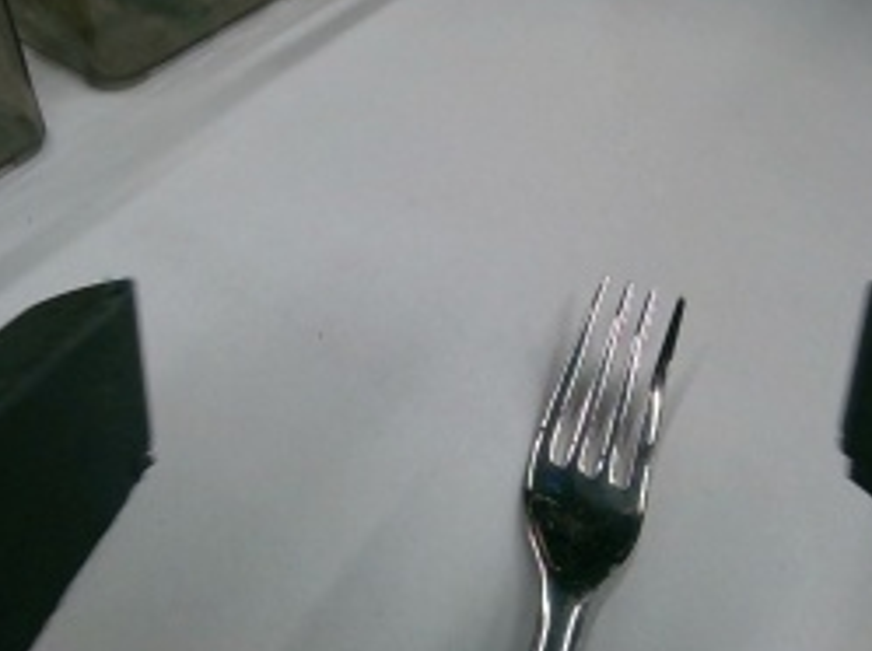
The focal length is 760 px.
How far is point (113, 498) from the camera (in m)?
0.08
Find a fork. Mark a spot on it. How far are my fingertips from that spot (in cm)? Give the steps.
Where the fingertips would meet: pixel (492, 313), depth ≈ 11.4 cm
Fork: pixel (593, 449), depth ≈ 15.9 cm
Ahead = object depth − fingertip depth = 15.9 − 11.4 = 4.5 cm
Right of the fingertips ≈ 2.5 cm
Down from the fingertips ≈ 3.2 cm
Straight-line distance = √(ahead² + right² + down²) = √(4.5² + 2.5² + 3.2²) = 6.1 cm
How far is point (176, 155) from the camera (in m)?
0.21
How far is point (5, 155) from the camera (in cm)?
19.6
